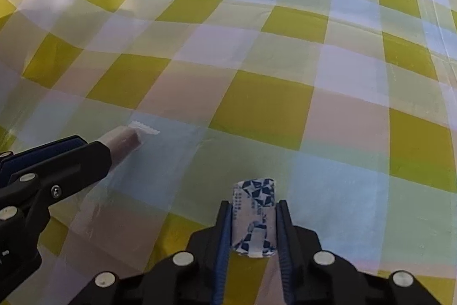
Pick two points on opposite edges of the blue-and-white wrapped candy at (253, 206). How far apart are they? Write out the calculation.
Actual span ≈ 3.6 cm
Edges: (253, 179), (253, 257)
Span in pixels = 257 − 179 = 78 px
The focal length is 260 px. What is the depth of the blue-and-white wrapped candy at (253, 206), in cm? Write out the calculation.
Depth = focal length × actual span / span in pixels = 260 × 3.6 / 78 = 12.0 cm
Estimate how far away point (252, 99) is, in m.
0.170
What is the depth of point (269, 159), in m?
0.146
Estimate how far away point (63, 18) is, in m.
0.202
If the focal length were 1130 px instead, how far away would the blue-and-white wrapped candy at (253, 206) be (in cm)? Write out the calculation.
Depth = focal length × actual span / span in pixels = 1130 × 3.6 / 78 = 52.2 cm
